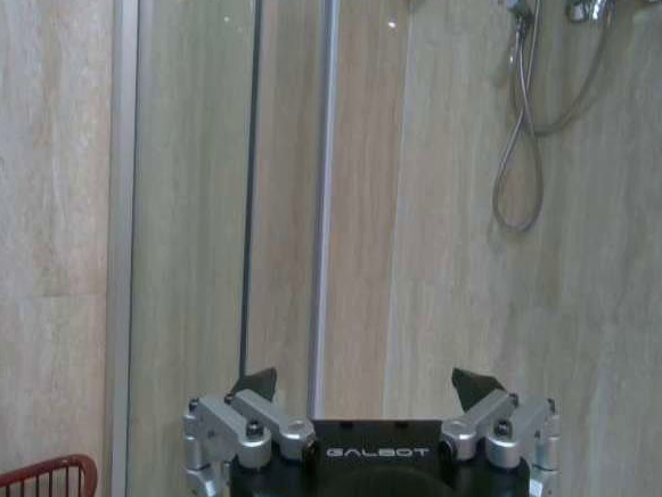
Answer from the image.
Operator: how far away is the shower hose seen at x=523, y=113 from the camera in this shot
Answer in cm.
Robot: About 96.1 centimeters.
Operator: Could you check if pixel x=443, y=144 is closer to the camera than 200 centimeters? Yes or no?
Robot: Yes.
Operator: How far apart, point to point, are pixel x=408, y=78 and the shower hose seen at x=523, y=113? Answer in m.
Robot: About 0.386 meters.
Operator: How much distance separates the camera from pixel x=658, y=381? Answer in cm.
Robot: About 75.4 centimeters.
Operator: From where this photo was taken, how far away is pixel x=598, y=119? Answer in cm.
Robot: About 85.1 centimeters.
